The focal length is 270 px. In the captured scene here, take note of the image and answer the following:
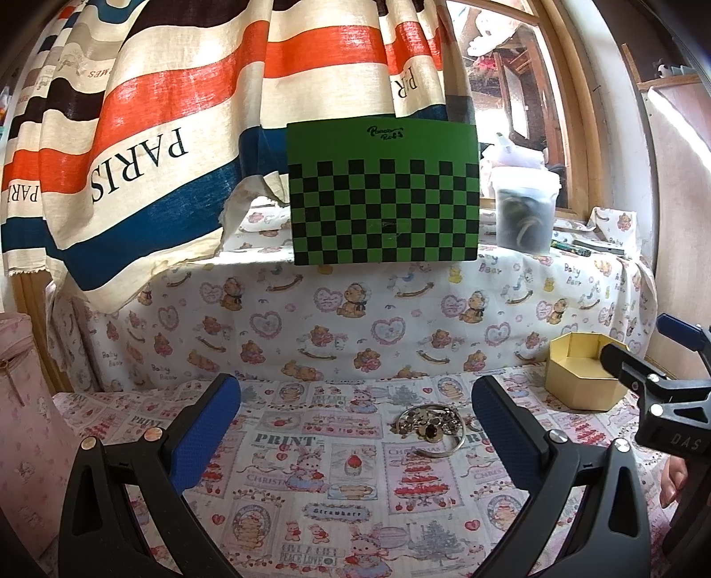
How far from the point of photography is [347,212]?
8.90 inches

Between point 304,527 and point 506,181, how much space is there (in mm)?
383

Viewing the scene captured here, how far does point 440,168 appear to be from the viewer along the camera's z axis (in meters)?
0.211

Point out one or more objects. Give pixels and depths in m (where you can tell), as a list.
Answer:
- green checkered box (385, 196): 0.221 m
- silver bangle (444, 447)
- tabletop (310, 489): 0.161 m
- cloudy plastic tub (524, 209): 0.263 m

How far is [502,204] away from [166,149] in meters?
0.392

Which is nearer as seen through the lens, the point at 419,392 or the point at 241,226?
the point at 419,392

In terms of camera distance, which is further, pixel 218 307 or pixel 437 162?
pixel 218 307

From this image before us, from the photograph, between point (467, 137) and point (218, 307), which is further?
point (218, 307)

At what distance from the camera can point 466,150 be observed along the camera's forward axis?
20.4 cm

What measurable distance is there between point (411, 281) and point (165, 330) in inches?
11.76

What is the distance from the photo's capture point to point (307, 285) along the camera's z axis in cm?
27.0

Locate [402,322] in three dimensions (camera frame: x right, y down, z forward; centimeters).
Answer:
(5.2, 2.7, 28.4)

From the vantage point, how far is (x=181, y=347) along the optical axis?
0.953 ft

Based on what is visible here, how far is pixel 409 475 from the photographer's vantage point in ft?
0.568

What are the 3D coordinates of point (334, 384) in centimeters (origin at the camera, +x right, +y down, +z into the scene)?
(-2.1, 9.7, 29.2)

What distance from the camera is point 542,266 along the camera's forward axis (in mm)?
260

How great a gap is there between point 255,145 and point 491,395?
0.264 metres

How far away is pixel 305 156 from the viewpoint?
20.8 cm
